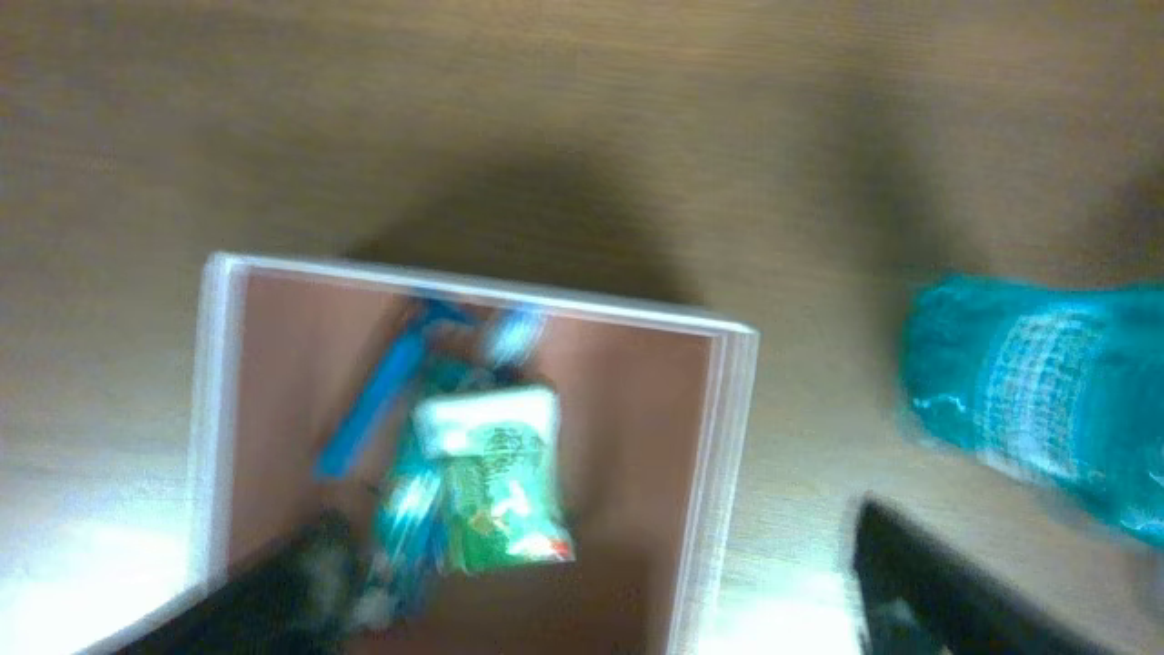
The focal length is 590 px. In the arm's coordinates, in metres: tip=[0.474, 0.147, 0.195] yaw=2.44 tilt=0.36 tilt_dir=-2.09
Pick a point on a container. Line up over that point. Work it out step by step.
Container: at (644, 362)
Going straight down, the gripper lands at: (606, 364)
Offset right in the picture ~ 0.019 m
Offset up in the picture ~ 0.002 m
Picture right, in the arm's axes = (cos(yaw), sin(yaw)) = (cos(2.44), sin(2.44)) = (-0.764, 0.645)
Picture up, in the arm's axes = (-sin(yaw), cos(yaw)) = (-0.645, -0.764)
Move = offset right * picture right + offset up * picture up = 0.019 * (-0.764, 0.645) + 0.002 * (-0.645, -0.764) = (-0.016, 0.011) m
Target = tip + move = (0.474, 0.147) + (-0.016, 0.011) = (0.458, 0.158) m
Distance to move = sqrt((-0.016)**2 + 0.011**2) = 0.019 m
Lined up before the move (within 0.02 m)? 0.019 < 0.02, so yes
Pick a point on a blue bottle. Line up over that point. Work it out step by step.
Blue bottle: at (1032, 362)
Going straight down, the gripper lands at: (606, 364)
Offset right in the picture ~ 0.151 m
Offset up in the picture ~ 0.015 m
Picture right, in the arm's axes = (cos(yaw), sin(yaw)) = (cos(2.44), sin(2.44)) = (-0.764, 0.645)
Picture up, in the arm's axes = (-sin(yaw), cos(yaw)) = (-0.645, -0.764)
Move = offset right * picture right + offset up * picture up = 0.151 * (-0.764, 0.645) + 0.015 * (-0.645, -0.764) = (-0.125, 0.086) m
Target = tip + move = (0.474, 0.147) + (-0.125, 0.086) = (0.349, 0.233) m
Distance to move = sqrt((-0.125)**2 + 0.086**2) = 0.152 m
Lined up before the move (within 0.02 m)? 0.152 >= 0.02, so no
